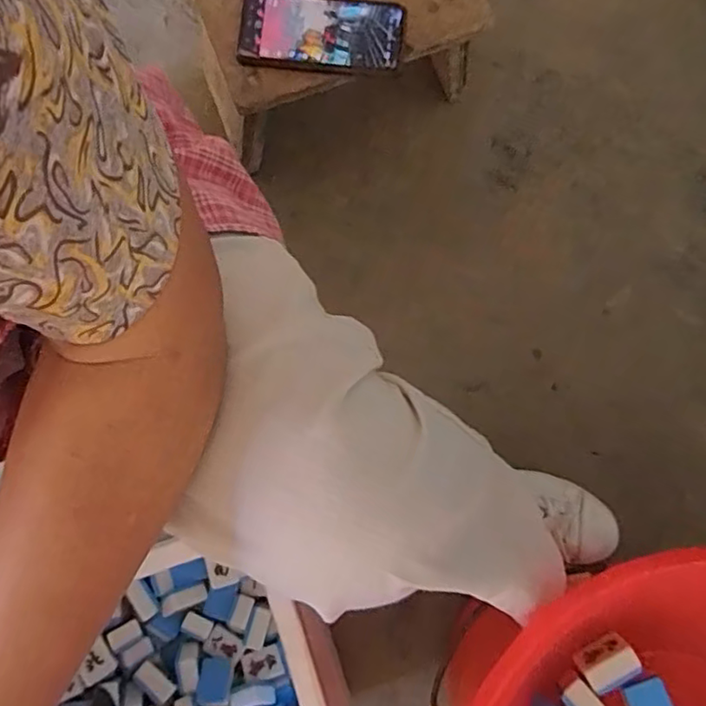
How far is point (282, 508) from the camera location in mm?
261

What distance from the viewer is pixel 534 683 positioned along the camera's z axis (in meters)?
0.46

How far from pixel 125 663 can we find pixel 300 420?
448 millimetres

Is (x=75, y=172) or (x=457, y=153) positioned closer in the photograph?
(x=75, y=172)

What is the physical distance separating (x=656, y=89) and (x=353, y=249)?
0.47 m

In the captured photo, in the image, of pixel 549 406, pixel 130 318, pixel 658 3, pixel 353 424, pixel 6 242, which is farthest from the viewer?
pixel 658 3

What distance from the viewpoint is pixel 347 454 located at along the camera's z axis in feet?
0.85

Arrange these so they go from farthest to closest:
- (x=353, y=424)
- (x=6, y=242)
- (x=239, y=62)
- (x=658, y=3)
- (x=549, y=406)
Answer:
(x=658, y=3), (x=549, y=406), (x=239, y=62), (x=353, y=424), (x=6, y=242)

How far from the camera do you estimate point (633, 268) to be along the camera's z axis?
0.76 metres

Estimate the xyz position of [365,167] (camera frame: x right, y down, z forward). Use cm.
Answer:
(1.6, -23.7, 75.9)

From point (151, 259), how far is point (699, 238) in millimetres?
767

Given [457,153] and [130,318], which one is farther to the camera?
[457,153]

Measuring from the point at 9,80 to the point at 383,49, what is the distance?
1.711 feet

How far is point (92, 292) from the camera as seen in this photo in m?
0.20

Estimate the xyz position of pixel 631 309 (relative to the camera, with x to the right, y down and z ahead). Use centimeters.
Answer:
(35.0, -5.5, 74.8)

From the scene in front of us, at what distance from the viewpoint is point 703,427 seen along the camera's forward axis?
721 mm

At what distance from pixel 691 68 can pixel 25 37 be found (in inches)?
36.32

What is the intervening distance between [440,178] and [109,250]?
0.64m

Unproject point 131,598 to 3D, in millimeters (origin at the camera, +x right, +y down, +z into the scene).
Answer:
(-221, 244, 585)

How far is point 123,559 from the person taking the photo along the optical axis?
0.811 feet

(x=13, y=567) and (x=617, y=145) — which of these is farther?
(x=617, y=145)

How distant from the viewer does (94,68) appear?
0.559ft

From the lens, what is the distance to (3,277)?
179 millimetres
